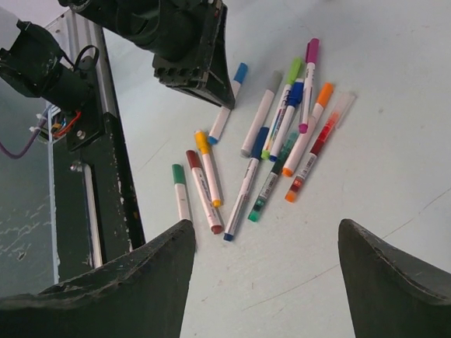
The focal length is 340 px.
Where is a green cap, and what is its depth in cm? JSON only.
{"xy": [295, 67], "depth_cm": 41.7}
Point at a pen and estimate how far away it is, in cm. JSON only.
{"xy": [347, 97], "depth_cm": 37.8}
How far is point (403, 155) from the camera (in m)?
0.34
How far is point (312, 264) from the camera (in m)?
0.33
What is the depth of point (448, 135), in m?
0.33
